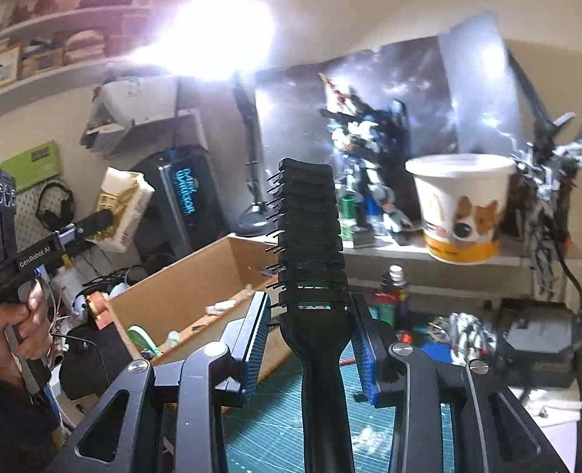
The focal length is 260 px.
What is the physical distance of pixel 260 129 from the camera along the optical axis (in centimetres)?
56.7

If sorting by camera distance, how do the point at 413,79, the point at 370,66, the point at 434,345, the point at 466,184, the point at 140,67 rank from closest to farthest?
1. the point at 466,184
2. the point at 434,345
3. the point at 413,79
4. the point at 370,66
5. the point at 140,67

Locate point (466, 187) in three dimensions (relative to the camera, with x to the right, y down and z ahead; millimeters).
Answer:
(221, -62, 273)

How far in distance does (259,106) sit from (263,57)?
173 millimetres

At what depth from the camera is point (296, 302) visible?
113 millimetres

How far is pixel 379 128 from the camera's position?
0.388m

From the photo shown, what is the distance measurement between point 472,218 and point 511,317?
0.201 metres

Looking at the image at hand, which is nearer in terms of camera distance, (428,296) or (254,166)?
(428,296)

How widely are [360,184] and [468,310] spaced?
32.7 centimetres

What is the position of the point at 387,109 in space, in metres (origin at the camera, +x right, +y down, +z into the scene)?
(0.154, -0.206, 0.369)

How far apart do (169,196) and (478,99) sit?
2.435ft

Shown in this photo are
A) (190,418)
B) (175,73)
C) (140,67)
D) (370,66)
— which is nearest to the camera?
(190,418)

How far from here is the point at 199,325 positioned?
56.1 centimetres

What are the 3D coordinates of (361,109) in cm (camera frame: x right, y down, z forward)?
(14.3, -26.6, 48.8)

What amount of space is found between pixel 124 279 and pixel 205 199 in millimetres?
550

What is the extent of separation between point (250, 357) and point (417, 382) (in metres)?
0.055

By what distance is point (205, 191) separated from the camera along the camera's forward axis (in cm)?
74.0

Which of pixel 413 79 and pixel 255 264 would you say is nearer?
pixel 413 79

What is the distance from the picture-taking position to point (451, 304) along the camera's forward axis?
0.428 metres

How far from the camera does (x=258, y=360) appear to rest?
91 millimetres

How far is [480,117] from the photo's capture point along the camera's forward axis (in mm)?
331

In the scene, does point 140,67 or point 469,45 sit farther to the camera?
point 140,67

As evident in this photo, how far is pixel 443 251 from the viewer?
34.0 cm
